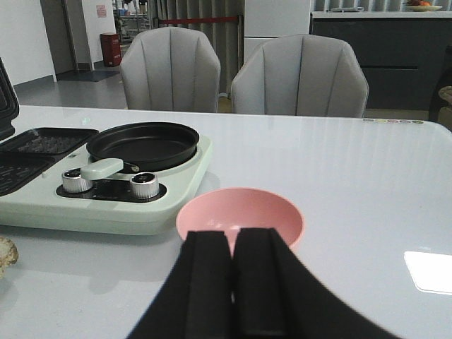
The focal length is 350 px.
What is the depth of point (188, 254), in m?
0.10
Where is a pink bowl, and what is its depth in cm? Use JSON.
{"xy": [228, 210], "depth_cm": 41.4}
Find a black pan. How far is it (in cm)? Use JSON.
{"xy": [148, 146], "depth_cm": 55.8}
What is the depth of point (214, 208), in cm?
40.7
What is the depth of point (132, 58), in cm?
169.5
